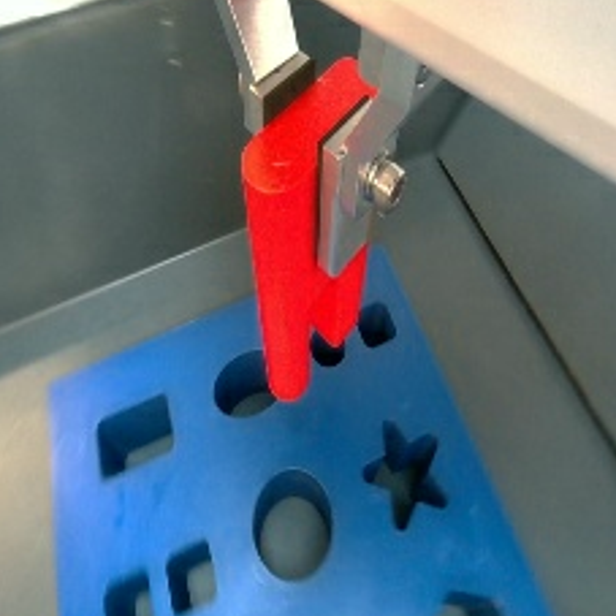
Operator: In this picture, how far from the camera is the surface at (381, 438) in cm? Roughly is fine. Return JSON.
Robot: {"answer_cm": 24}
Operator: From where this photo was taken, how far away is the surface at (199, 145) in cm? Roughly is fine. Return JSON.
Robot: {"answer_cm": 32}
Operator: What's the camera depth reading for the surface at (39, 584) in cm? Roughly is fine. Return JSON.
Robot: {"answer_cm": 25}
